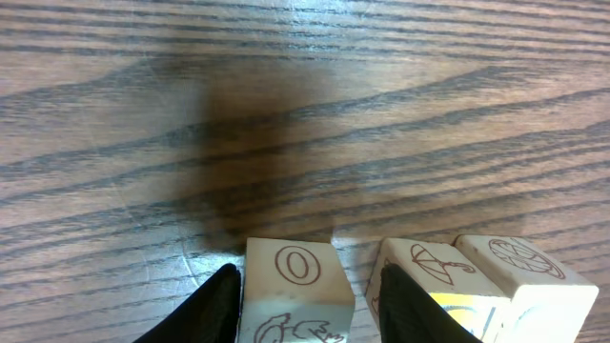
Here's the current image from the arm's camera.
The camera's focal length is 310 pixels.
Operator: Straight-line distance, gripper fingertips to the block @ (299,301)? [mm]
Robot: Looks like 16 mm.
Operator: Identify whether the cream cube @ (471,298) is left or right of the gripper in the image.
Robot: I'd say right.
